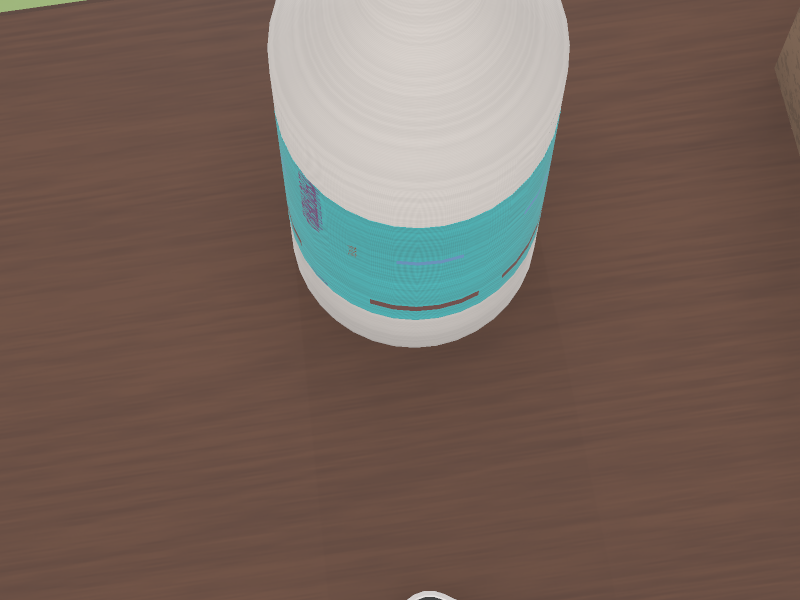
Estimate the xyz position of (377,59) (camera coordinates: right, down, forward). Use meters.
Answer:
(-0.005, -0.057, 0.704)

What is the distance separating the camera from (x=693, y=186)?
934mm

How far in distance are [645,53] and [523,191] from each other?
17.0cm

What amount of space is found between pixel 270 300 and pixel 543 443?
0.313 ft

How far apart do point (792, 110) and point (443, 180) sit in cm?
22.5

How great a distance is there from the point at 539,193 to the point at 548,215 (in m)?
0.108

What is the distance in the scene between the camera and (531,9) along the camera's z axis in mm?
726

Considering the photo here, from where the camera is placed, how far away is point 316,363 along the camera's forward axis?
3.022 ft

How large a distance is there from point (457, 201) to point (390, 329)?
150 millimetres

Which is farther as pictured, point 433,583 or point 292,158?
point 433,583

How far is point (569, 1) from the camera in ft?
3.109

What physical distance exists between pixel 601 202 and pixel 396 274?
125mm

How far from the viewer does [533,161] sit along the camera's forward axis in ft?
2.514

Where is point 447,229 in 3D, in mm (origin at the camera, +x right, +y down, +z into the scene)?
(12, -18, 781)

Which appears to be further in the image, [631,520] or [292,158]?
[631,520]

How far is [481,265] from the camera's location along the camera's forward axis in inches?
32.93

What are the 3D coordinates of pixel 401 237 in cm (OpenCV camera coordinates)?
(0.0, -1.6, 78.7)

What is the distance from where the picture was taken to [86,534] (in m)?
0.909

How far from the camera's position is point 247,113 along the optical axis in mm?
939

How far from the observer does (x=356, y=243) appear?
80.8 cm
